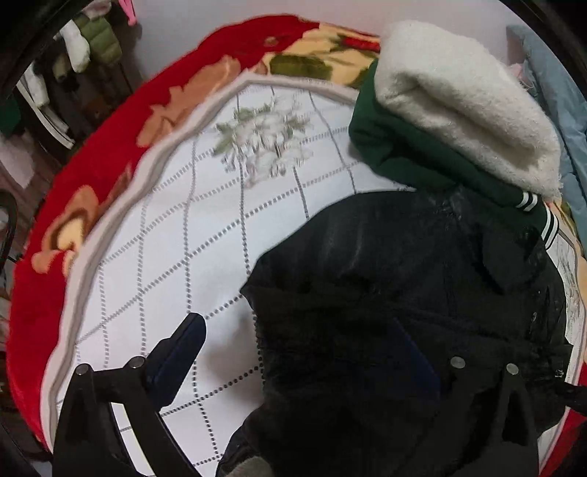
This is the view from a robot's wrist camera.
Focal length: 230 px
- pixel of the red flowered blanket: column 121, row 121
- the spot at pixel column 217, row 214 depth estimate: 22.3 cm
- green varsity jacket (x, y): column 415, row 154
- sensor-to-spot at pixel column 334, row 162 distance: 25.7 cm
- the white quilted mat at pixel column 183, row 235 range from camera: 21.3 cm
